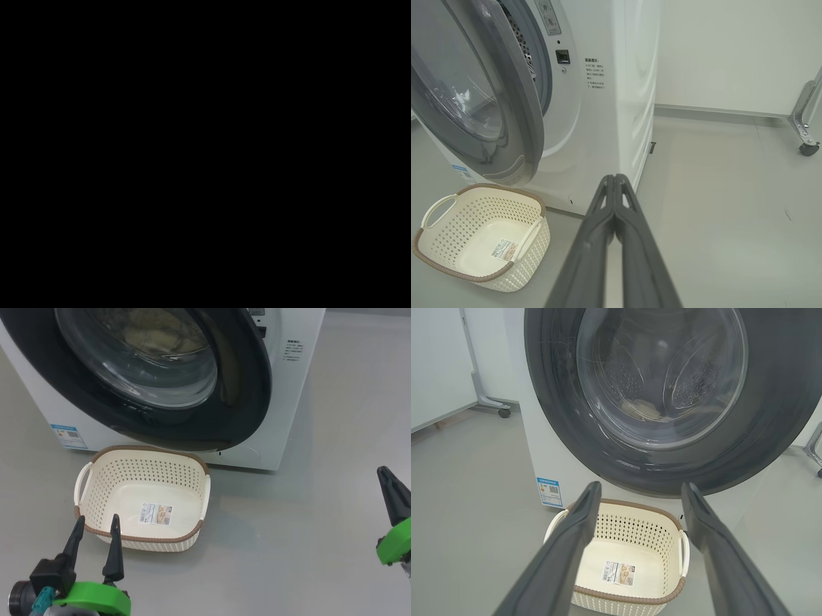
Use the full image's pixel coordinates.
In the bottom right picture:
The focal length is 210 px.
Question: Need to know the nearer one: the point at column 570, row 400 or the point at column 511, row 573.
Answer: the point at column 570, row 400

Question: closest to cam between the point at column 688, row 342 and the point at column 591, row 439?
Answer: the point at column 688, row 342

Question: Depth of the clothes at pixel column 641, row 409 from the viewer? Give it in centimetres.
Answer: 48.3 centimeters

Question: Which is the far one, the point at column 654, row 358 or the point at column 540, row 559?
Answer: the point at column 654, row 358

Question: Distance of the point at column 574, row 366 from the lens? Give it in centimetres.
Answer: 42.4 centimeters

